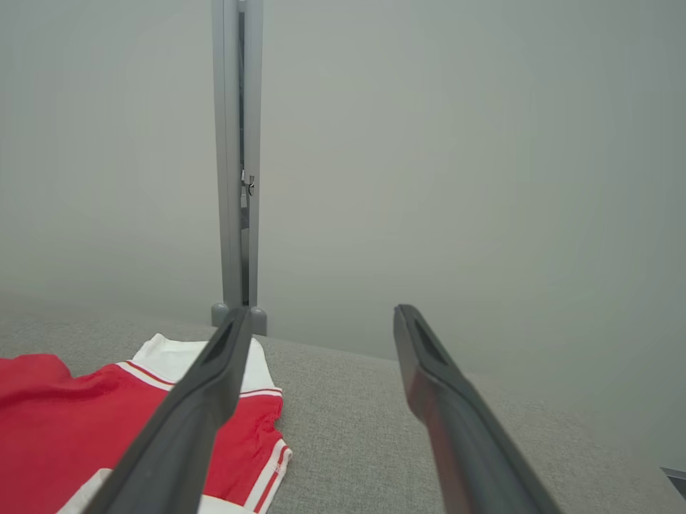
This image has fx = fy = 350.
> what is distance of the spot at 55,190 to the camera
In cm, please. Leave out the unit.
65.4
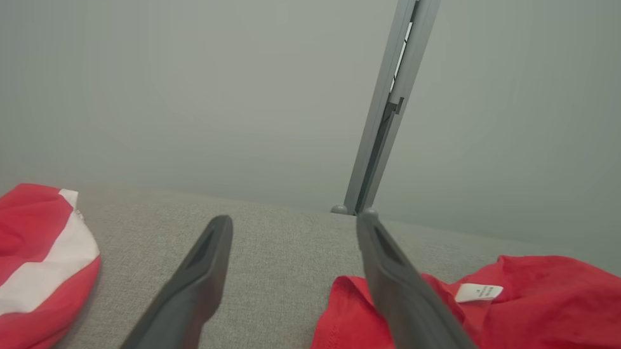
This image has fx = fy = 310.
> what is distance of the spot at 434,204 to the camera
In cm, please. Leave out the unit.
73.7
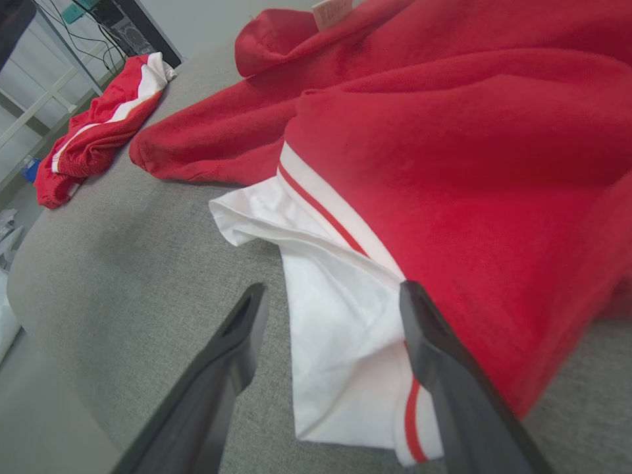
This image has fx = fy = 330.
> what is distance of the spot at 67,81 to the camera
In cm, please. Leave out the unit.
218.8
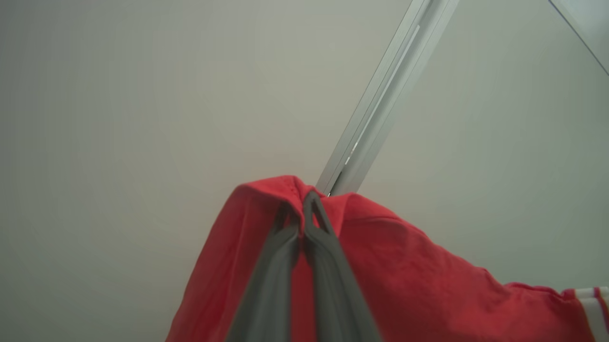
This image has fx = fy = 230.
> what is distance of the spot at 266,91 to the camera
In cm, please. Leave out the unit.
31.2
